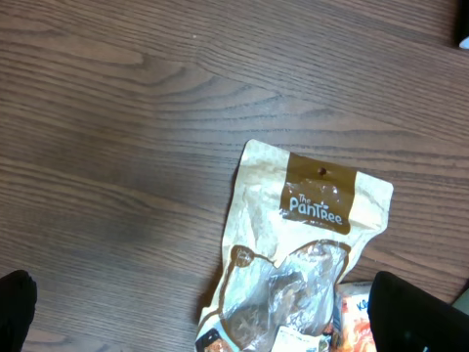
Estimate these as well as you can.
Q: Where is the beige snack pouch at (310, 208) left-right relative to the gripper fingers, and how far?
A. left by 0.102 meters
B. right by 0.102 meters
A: B. right by 0.102 meters
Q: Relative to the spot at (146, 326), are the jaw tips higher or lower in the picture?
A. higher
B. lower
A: A. higher
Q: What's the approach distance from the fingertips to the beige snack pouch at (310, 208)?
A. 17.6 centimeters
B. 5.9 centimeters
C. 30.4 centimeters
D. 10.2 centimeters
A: A. 17.6 centimeters
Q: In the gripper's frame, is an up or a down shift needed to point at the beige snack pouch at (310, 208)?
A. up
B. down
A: B. down
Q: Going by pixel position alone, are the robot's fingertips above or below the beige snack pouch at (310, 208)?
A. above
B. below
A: B. below
